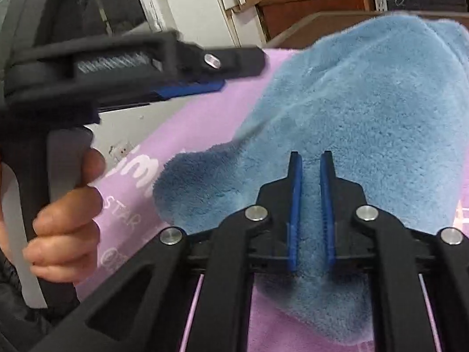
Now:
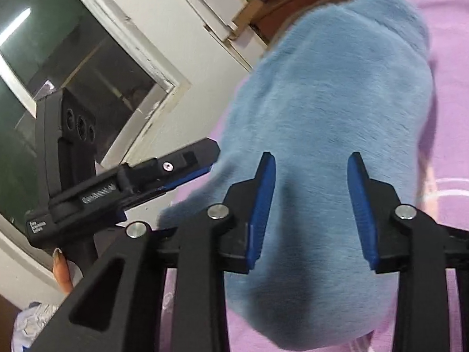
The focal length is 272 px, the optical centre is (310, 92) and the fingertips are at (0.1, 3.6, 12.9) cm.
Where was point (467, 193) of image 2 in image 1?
out of view
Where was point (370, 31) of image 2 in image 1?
[442, 51]
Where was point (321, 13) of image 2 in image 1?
[404, 18]
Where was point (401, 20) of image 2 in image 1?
[464, 54]
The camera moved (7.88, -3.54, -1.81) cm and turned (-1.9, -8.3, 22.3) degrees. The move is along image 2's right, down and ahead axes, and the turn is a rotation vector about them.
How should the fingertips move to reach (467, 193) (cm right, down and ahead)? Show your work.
Match in image 1: out of view, so can't triangulate
Depth ≈ 15.5 cm
Right of the camera ≈ 10.9 cm
Down from the camera ≈ 7.0 cm
From the fingertips = (right, down, depth) − fingertips = (10.9, 7.0, 15.5) − (0.1, 3.6, 12.9) = (10.8, 3.4, 2.6) cm
Between the fingers? no
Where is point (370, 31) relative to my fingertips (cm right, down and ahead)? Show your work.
Match in image 1: (442, 51)
Lens distortion: too large to triangulate
Depth ≈ 20.0 cm
Right of the camera ≈ 4.6 cm
Down from the camera ≈ -4.6 cm
From the fingertips = (right, down, depth) − fingertips = (4.6, -4.6, 20.0) − (0.1, 3.6, 12.9) = (4.5, -8.2, 7.1) cm
Between the fingers? no
